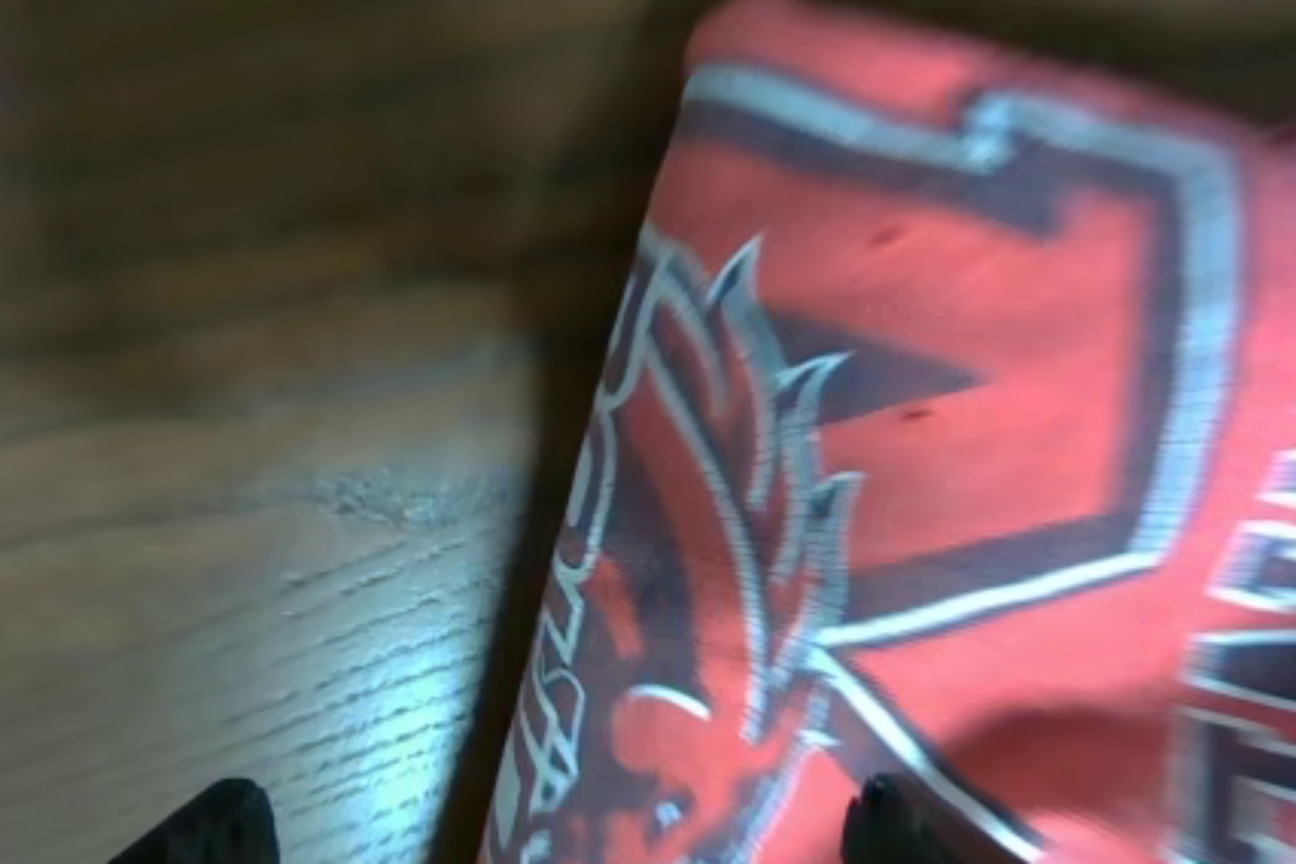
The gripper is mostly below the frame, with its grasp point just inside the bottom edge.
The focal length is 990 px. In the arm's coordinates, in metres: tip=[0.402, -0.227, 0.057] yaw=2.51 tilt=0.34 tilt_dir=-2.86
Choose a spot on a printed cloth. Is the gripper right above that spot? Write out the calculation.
Printed cloth: at (1014, 479)
Spot straight below the gripper: (473, 618)
Offset right in the picture ≈ 0.062 m
Offset up in the picture ≈ 0.028 m
Picture right, in the arm's axes = (cos(yaw), sin(yaw)) = (cos(2.51), sin(2.51)) = (-0.807, 0.590)
Picture up, in the arm's axes = (-sin(yaw), cos(yaw)) = (-0.590, -0.807)
Move = offset right × picture right + offset up × picture up = 0.062 × (-0.807, 0.590) + 0.028 × (-0.590, -0.807) = (-0.067, 0.014) m
Target = tip + move = (0.402, -0.227) + (-0.067, 0.014) = (0.335, -0.213) m
Distance to move = √((-0.067)² + 0.014²) = 0.068 m
Lined up (within 0.02 m)? 0.068 ≥ 0.02, so no
